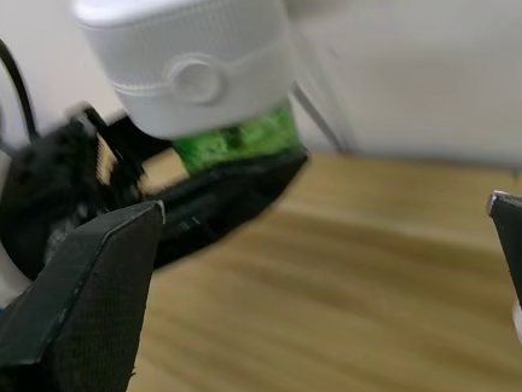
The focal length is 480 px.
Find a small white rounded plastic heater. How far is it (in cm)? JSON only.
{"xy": [181, 15], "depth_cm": 11.7}
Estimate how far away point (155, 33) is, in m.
0.120
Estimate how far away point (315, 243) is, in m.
0.315
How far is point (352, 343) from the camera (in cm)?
26.8
